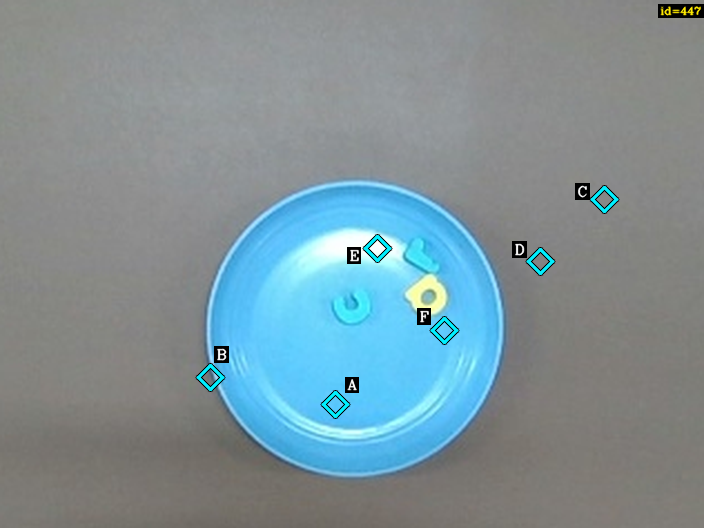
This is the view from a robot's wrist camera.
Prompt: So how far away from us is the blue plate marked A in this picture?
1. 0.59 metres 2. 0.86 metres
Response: 1

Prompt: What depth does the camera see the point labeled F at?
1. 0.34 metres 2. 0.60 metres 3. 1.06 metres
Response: 2

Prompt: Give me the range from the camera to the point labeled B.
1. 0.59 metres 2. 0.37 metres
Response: 1

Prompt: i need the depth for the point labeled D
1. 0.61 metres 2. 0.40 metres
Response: 1

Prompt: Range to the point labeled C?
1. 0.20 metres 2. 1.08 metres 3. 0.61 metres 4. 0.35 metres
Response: 3

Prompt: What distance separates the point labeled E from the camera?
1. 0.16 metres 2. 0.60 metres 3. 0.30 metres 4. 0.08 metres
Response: 2

